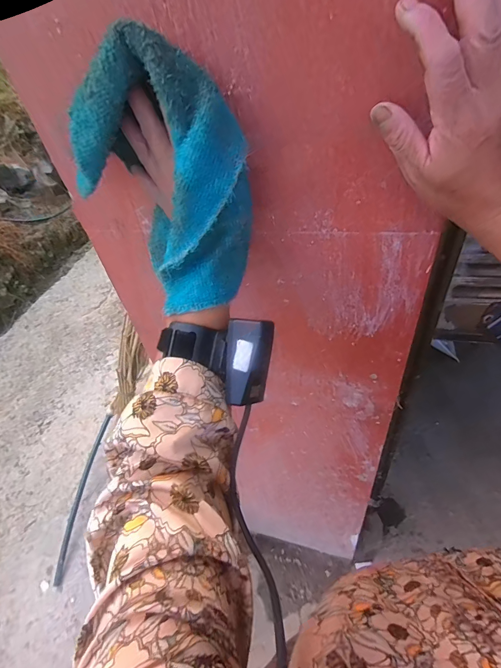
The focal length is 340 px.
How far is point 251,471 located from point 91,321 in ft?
6.374

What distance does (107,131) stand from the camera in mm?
259

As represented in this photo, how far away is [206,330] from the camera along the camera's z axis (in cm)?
27.9

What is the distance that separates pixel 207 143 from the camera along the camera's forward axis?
235 millimetres

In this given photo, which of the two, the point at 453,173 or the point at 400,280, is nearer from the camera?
the point at 453,173

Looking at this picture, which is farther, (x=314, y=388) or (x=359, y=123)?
(x=314, y=388)

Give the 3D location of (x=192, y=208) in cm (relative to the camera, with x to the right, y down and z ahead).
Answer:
(-4.1, -9.0, 24.2)

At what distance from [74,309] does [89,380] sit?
93.2 centimetres

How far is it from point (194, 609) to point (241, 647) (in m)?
0.074

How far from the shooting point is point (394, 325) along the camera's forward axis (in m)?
0.395

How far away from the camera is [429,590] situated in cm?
21.2

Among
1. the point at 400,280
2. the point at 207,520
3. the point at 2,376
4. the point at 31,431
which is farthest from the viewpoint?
the point at 2,376

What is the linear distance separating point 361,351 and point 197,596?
0.331m

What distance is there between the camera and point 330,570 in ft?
3.702

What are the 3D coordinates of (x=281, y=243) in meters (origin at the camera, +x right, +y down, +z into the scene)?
(0.033, -0.097, 0.362)

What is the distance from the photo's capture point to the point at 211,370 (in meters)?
0.280

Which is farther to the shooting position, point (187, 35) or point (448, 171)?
point (187, 35)

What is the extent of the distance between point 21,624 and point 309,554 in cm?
101.5

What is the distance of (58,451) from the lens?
5.015 feet

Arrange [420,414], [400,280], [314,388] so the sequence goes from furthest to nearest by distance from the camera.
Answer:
[420,414], [314,388], [400,280]

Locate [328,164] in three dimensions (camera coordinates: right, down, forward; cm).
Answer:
(6.8, -14.7, 29.1)

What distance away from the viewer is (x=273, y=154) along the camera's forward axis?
29.8cm

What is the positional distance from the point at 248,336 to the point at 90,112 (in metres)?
0.204
